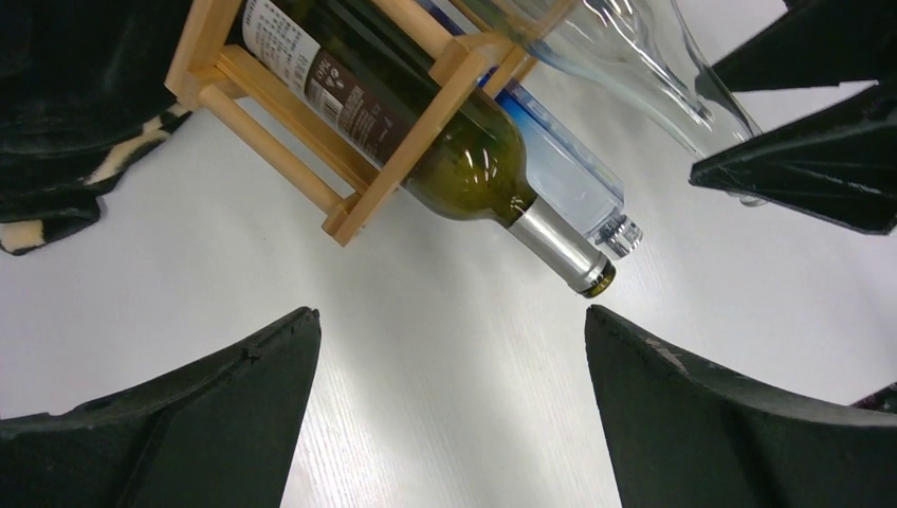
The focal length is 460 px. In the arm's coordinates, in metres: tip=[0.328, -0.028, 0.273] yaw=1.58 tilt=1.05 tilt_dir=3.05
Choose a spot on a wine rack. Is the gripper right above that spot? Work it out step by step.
Wine rack: at (216, 74)
Spot straight below the gripper: (401, 324)
Error right in the image ≈ -0.112 m
Error up in the image ≈ 0.133 m
Image right, in the arm's axes = (cos(yaw), sin(yaw)) = (cos(1.58), sin(1.58)) = (-0.009, 1.000)
Image up, in the arm's axes = (-sin(yaw), cos(yaw)) = (-1.000, -0.009)
Move = error right × image right + error up × image up = -0.112 × (-0.009, 1.000) + 0.133 × (-1.000, -0.009) = (-0.132, -0.113) m
Target = tip + move = (0.328, -0.028) + (-0.132, -0.113) = (0.196, -0.141) m
Distance to move = √((-0.132)² + (-0.113)²) = 0.174 m
Lined up (within 0.02 m)? 0.174 ≥ 0.02, so no
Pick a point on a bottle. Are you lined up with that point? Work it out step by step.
Bottle: at (331, 47)
Spot straight below the gripper: (401, 324)
Error right in the image ≈ -0.050 m
Error up in the image ≈ 0.142 m
Image right, in the arm's axes = (cos(yaw), sin(yaw)) = (cos(1.58), sin(1.58)) = (-0.009, 1.000)
Image up, in the arm's axes = (-sin(yaw), cos(yaw)) = (-1.000, -0.009)
Move = error right × image right + error up × image up = -0.050 × (-0.009, 1.000) + 0.142 × (-1.000, -0.009) = (-0.142, -0.051) m
Target = tip + move = (0.328, -0.028) + (-0.142, -0.051) = (0.186, -0.079) m
Distance to move = √((-0.142)² + (-0.051)²) = 0.151 m
Lined up (within 0.02 m)? 0.151 ≥ 0.02, so no
